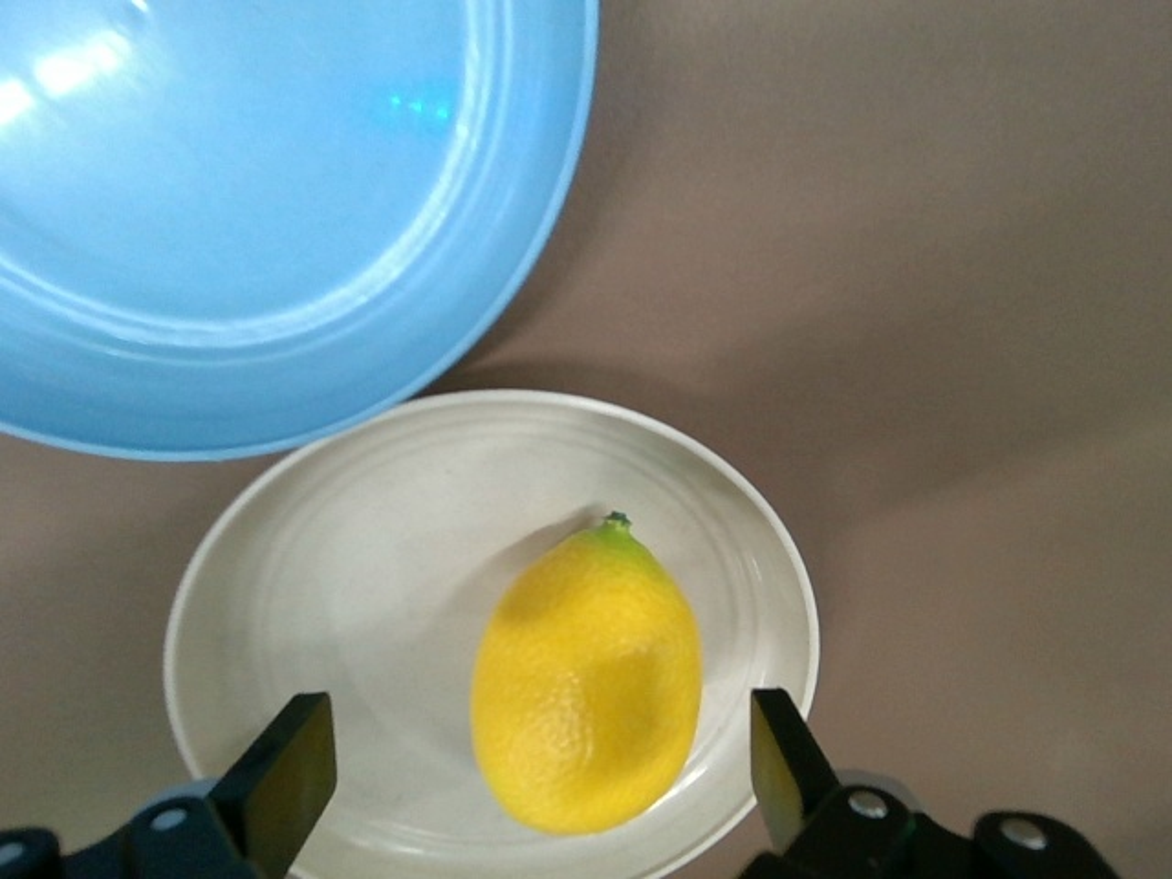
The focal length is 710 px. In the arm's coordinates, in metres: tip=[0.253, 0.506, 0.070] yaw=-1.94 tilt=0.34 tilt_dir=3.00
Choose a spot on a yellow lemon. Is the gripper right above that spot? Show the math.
Yellow lemon: at (590, 682)
Going straight down, the gripper lands at: (538, 592)
Offset right in the image ≈ 0.013 m
Offset up in the image ≈ -0.013 m
Image right, in the arm's axes = (cos(yaw), sin(yaw)) = (cos(-1.94), sin(-1.94)) = (-0.361, -0.933)
Image up, in the arm's axes = (-sin(yaw), cos(yaw)) = (0.933, -0.361)
Move = offset right × image right + offset up × image up = 0.013 × (-0.361, -0.933) + (-0.013) × (0.933, -0.361) = (-0.017, -0.007) m
Target = tip + move = (0.253, 0.506) + (-0.017, -0.007) = (0.236, 0.499) m
Length of the move = √((-0.017)² + (-0.007)²) = 0.018 m
Lined up (within 0.02 m)? 0.018 < 0.02, so yes
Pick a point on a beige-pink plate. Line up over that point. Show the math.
Beige-pink plate: at (238, 568)
Going straight down, the gripper lands at: (538, 592)
Offset right in the image ≈ -0.086 m
Offset up in the image ≈ 0.004 m
Image right, in the arm's axes = (cos(yaw), sin(yaw)) = (cos(-1.94), sin(-1.94)) = (-0.361, -0.933)
Image up, in the arm's axes = (-sin(yaw), cos(yaw)) = (0.933, -0.361)
Move = offset right × image right + offset up × image up = -0.086 × (-0.361, -0.933) + 0.004 × (0.933, -0.361) = (0.035, 0.079) m
Target = tip + move = (0.253, 0.506) + (0.035, 0.079) = (0.288, 0.585) m
Length of the move = √(0.035² + 0.079²) = 0.086 m
Lined up to begin with (within 0.02 m)? 0.086 ≥ 0.02, so no
